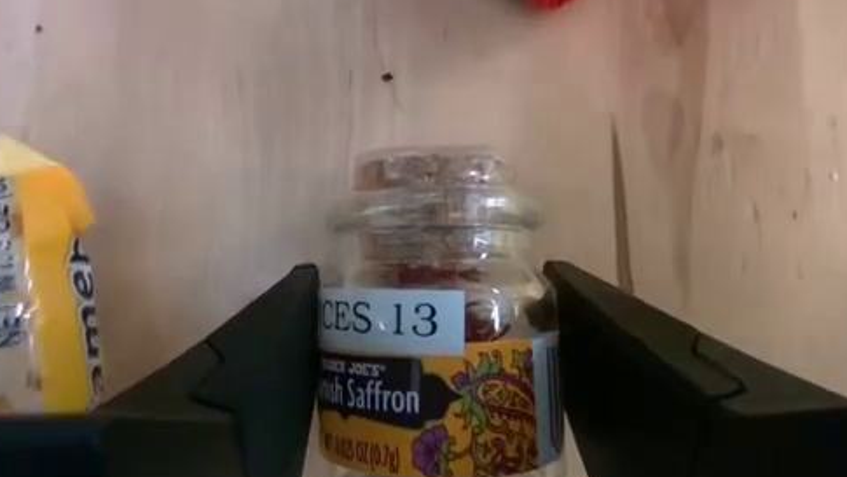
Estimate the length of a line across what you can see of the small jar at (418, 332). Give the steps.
Real span ≈ 3.5 cm
Edge pixels: (319, 336), (555, 328)
Apparent span = √((555 - 319)² + (336 - 328)²) = 236 px
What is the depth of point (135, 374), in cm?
9.7
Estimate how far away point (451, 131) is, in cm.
10.3
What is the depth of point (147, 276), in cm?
10.0
